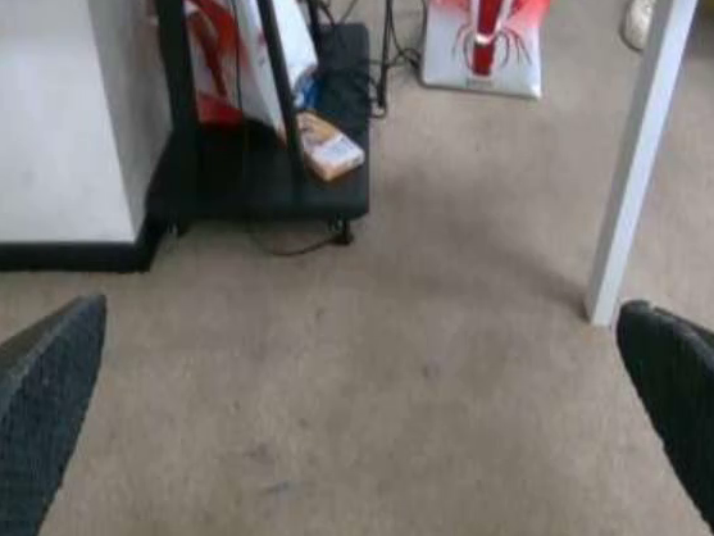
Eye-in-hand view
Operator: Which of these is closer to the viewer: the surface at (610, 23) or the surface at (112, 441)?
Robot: The surface at (112, 441)
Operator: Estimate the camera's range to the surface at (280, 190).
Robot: 115.2 centimeters
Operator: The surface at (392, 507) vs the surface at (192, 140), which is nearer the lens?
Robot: The surface at (392, 507)
